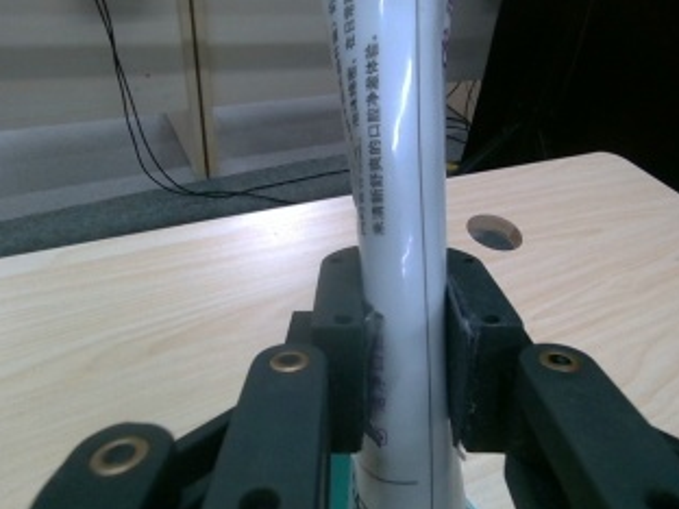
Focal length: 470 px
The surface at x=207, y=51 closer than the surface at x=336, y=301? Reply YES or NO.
NO
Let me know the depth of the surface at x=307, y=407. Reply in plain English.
Around 6.1 cm.
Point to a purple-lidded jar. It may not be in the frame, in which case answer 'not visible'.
not visible
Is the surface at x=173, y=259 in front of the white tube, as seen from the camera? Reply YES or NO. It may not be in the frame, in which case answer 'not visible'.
NO
